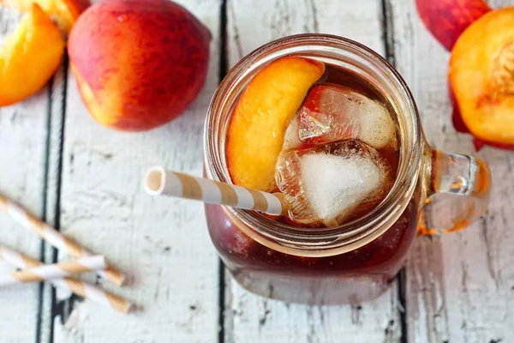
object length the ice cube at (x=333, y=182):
0.04 meters.
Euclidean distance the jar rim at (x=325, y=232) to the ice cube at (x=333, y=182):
0.03 meters.
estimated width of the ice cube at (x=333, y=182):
0.03 meters.
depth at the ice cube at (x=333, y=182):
0.34 meters.
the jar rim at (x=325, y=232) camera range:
0.32 meters.
